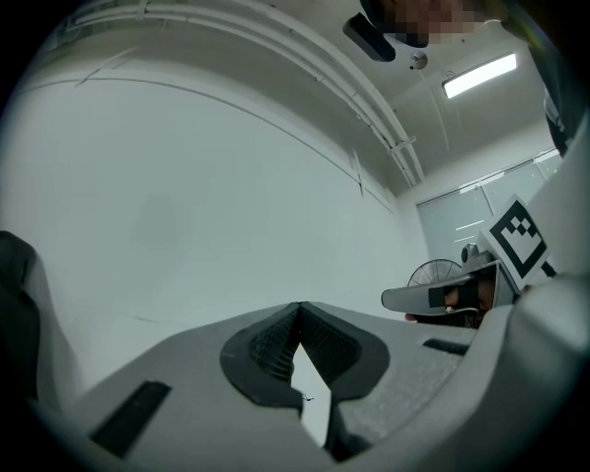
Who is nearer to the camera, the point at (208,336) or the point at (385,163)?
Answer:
point at (208,336)
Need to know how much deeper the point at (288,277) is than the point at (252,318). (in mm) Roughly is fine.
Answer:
508
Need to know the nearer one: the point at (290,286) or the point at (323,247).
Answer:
point at (290,286)
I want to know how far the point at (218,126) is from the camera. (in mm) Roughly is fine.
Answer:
552
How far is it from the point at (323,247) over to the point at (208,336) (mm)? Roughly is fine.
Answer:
727
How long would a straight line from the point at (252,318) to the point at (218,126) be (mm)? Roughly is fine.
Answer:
855
